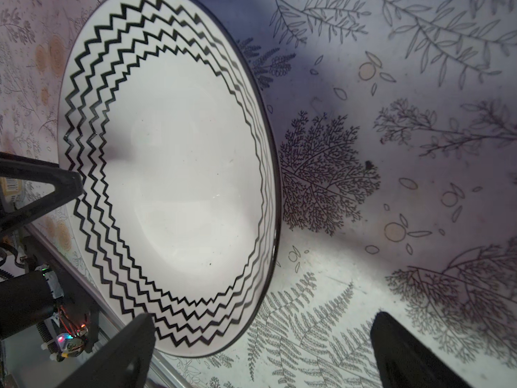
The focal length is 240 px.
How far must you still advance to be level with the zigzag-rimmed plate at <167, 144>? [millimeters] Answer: Roughly 111 mm.
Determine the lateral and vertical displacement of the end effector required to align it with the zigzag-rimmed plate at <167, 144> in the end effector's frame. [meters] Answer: 0.07 m to the left and 0.04 m up.
